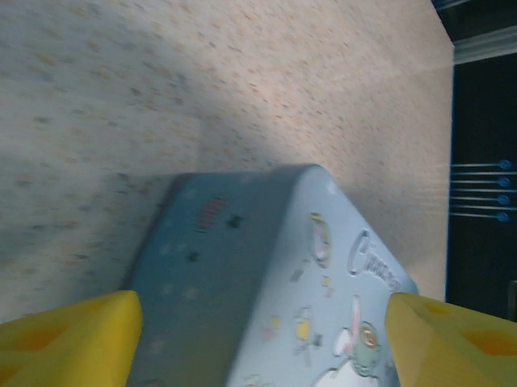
**Need to align with the pale blue cartoon-printed rectangular tin @ (264, 281): what's my horizontal and vertical correction, in centimetres?**
0.0 centimeters right and 0.7 centimeters up.

**Need depth of the pale blue cartoon-printed rectangular tin @ (264, 281) from the camera. Report lengths in centimetres.**
9.3 centimeters.

